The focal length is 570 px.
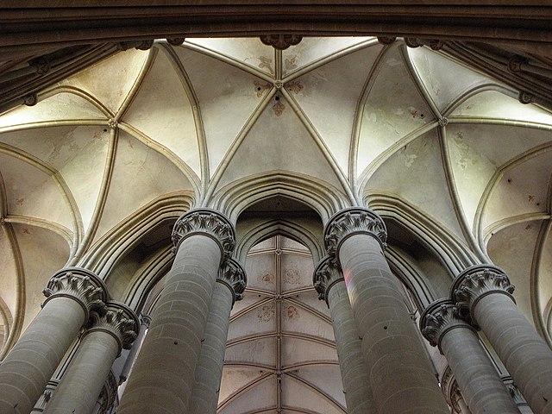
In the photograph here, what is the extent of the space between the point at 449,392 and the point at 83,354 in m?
7.32

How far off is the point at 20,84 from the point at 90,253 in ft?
15.4

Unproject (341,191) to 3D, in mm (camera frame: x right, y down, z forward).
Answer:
(1291, -299, 11211)

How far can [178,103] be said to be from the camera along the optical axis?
40.7 ft

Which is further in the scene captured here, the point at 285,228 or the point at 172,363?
the point at 285,228

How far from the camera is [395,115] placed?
12438 millimetres

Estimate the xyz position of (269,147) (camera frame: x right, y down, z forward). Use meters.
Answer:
(-0.14, -1.29, 12.37)

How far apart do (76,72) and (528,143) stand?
9.00 metres

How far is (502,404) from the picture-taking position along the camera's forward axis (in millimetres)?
8023

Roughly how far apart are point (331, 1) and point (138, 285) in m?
7.26

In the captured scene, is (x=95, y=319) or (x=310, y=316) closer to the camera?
(x=95, y=319)

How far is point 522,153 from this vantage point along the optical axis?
39.5 ft

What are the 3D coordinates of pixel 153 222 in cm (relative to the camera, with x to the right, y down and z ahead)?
(-256, 31, 1179)

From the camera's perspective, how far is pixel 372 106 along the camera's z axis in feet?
41.0

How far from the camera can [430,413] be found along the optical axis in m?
5.56

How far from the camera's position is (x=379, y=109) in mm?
12484

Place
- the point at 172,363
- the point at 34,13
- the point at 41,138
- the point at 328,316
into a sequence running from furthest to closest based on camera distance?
1. the point at 328,316
2. the point at 41,138
3. the point at 172,363
4. the point at 34,13

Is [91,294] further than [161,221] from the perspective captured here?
No

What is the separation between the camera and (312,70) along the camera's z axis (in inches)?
488

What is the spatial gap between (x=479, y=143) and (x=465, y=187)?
1.04 meters

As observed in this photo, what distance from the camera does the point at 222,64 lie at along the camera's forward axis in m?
12.3

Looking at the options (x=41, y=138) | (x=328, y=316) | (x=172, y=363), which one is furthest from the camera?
(x=328, y=316)

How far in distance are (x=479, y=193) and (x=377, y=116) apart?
2.77m
